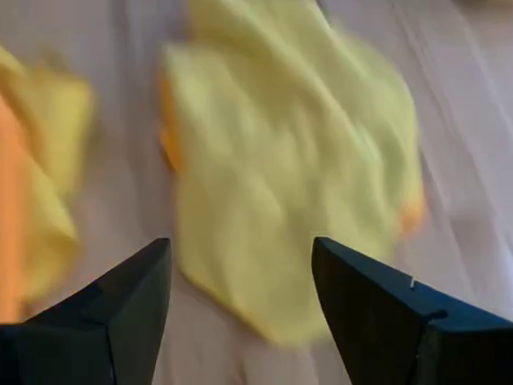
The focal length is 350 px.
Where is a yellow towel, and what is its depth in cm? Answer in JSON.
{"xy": [289, 138], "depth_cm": 19.8}
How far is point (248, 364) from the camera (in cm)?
21.2
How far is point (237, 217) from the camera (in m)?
0.19
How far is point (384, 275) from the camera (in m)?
0.08
